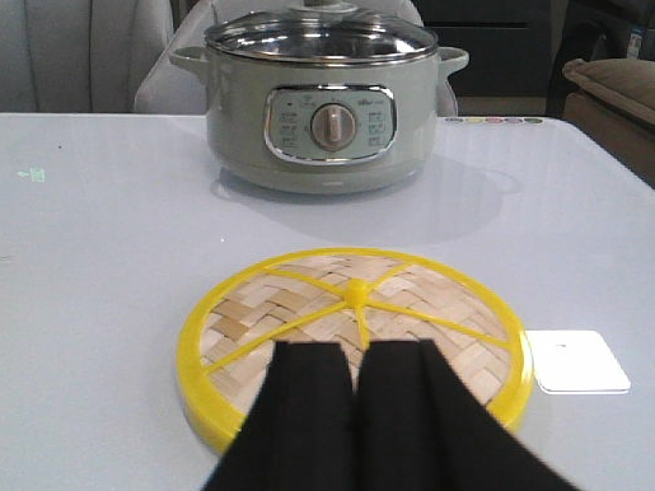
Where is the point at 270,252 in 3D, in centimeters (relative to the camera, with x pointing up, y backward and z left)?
(-0.6, -53.8, 4.9)

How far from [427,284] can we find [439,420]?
35.4cm

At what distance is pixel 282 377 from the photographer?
4.05 inches

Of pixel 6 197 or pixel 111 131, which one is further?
pixel 111 131

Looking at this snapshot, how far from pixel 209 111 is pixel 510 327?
1.257 ft

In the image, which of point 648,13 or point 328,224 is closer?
point 328,224

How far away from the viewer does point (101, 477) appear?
0.33m

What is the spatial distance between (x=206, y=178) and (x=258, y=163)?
4.08 inches

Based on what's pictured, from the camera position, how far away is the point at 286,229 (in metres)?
0.58

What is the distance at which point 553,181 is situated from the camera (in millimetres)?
692

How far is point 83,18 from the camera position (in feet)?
4.50

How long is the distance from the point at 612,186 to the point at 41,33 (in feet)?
4.03

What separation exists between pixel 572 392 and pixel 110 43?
1266 millimetres

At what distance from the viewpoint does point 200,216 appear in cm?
59.6

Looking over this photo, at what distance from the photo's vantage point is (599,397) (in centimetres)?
38.3

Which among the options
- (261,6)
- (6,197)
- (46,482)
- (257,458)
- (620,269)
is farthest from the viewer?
(261,6)

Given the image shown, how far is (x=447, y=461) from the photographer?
0.265 ft

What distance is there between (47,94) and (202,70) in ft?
3.25

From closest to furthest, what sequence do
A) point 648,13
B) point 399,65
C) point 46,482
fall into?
1. point 46,482
2. point 399,65
3. point 648,13

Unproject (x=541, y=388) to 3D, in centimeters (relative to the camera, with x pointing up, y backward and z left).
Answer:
(-8.8, -39.0, -13.2)

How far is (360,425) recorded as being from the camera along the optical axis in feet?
0.31

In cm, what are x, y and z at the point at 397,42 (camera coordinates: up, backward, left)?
(20.0, -60.7, -6.9)

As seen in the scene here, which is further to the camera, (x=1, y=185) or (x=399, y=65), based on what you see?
(x=1, y=185)
